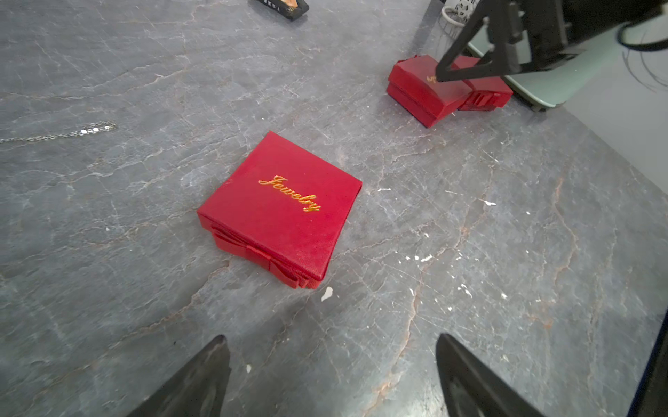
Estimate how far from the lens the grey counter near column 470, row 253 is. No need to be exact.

Seen from the camera, the grey counter lies at a depth of 23 cm.

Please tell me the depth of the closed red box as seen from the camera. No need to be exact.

The camera depth at the closed red box is 16 cm.

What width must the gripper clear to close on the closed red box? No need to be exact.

To fit around the closed red box, the fingers should spread 8 cm.

